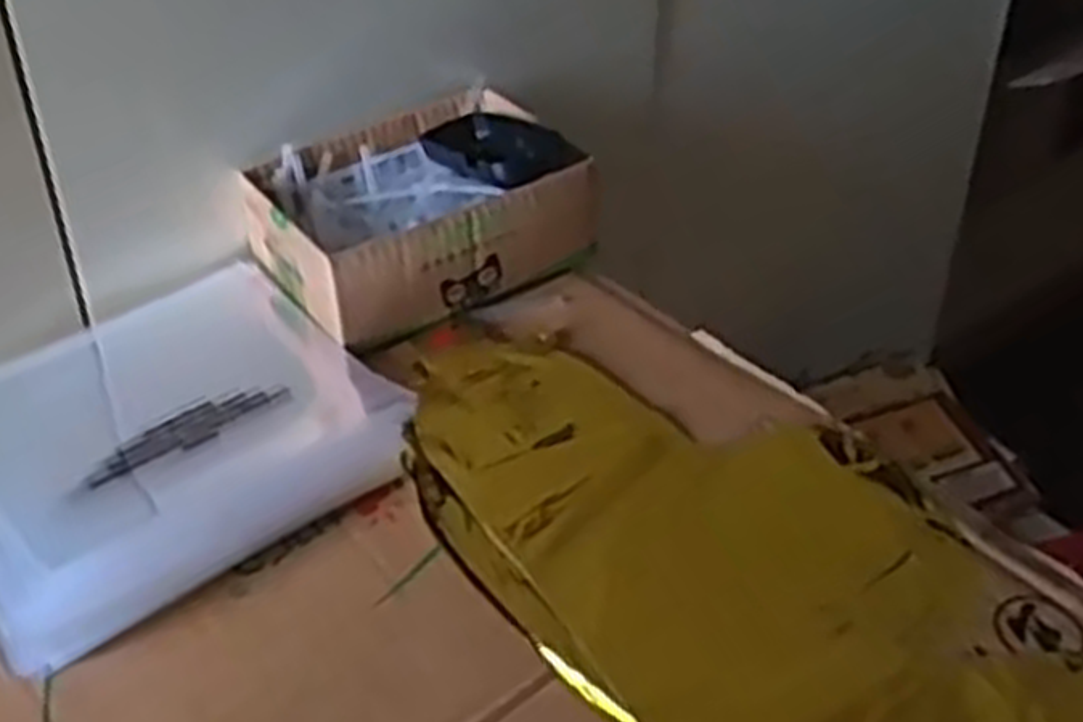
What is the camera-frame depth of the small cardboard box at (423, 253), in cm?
78.0
